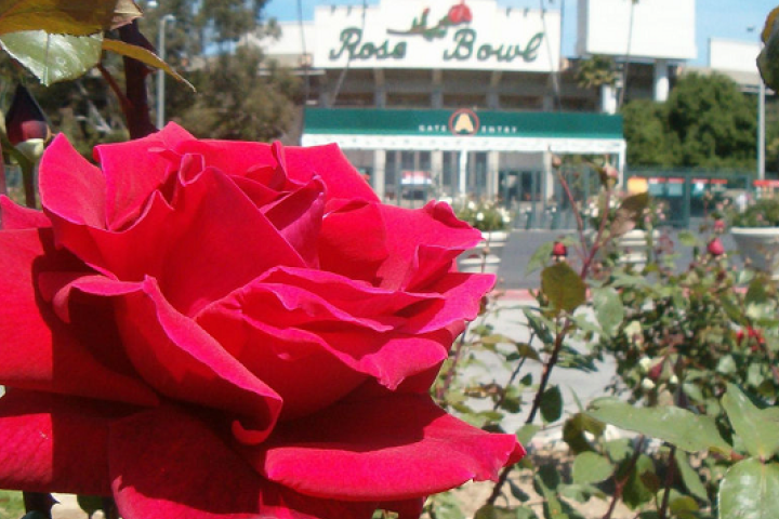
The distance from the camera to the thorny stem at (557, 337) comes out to 114.4 centimeters.
